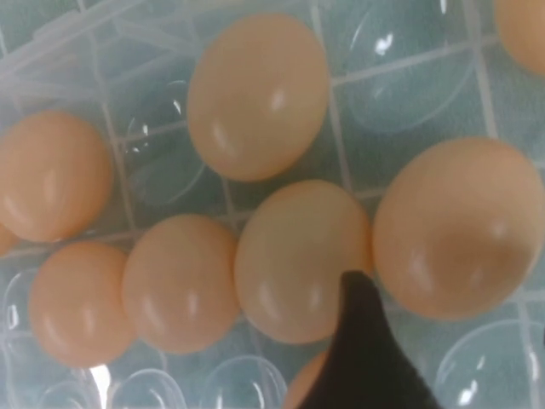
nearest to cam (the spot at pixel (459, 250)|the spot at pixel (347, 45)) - the spot at pixel (459, 250)
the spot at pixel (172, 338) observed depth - 7.1 inches
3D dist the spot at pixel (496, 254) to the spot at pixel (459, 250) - 0.4 inches
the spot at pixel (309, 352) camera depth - 7.7 inches
